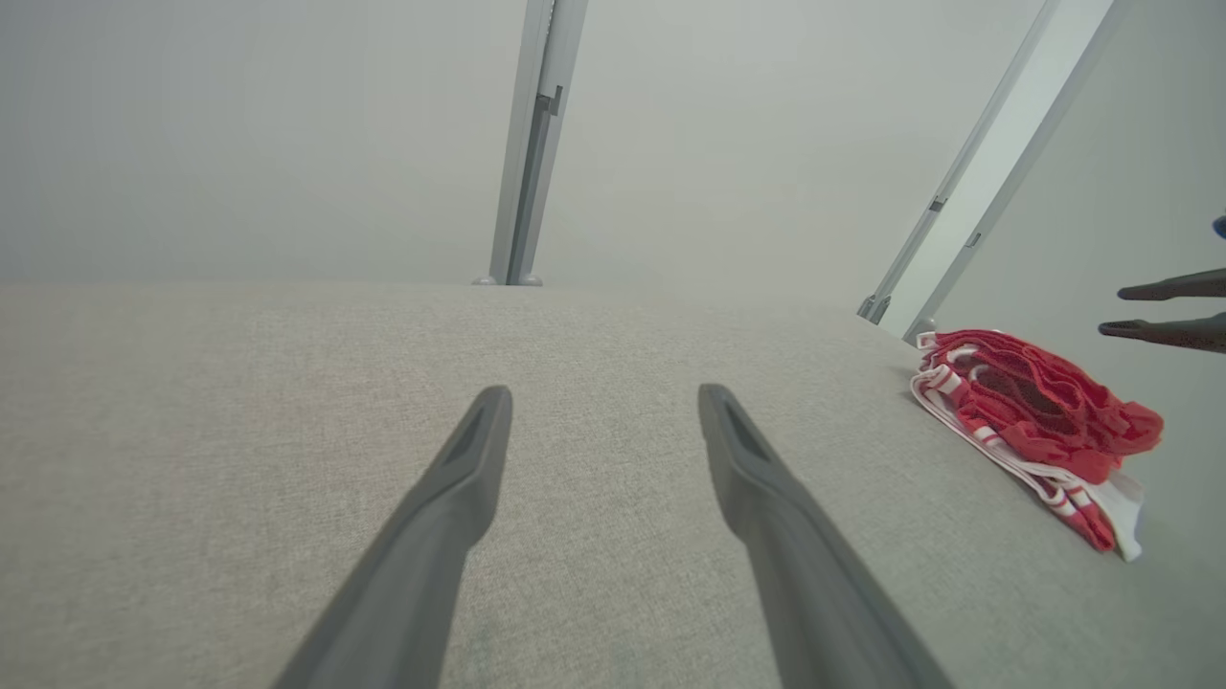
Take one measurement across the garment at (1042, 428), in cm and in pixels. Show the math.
Actual span: about 9.1 cm
Edges: (1007, 472), (1087, 374)
Span in the image = sqrt((1087 - 1007)^2 + (472 - 374)^2) = 127 px
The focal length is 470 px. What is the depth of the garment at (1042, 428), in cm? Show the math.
Depth = focal length * actual span / span in the image = 470 * 9.1 / 127 = 33.7 cm
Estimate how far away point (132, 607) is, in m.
0.126
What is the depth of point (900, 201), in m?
1.021
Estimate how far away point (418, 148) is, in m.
0.536
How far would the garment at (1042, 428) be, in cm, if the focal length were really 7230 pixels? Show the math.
Depth = focal length * actual span / span in the image = 7230 * 9.1 / 127 = 518.1 cm
